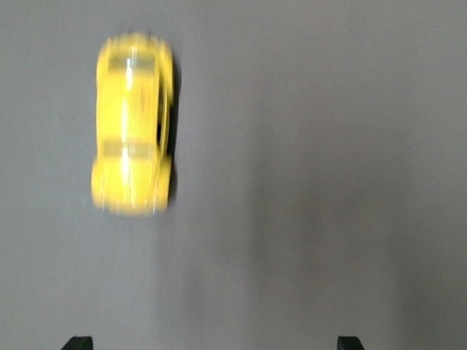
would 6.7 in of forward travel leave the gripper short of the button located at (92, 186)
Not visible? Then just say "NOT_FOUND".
NOT_FOUND
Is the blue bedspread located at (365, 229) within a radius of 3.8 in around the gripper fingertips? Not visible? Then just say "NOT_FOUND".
NOT_FOUND
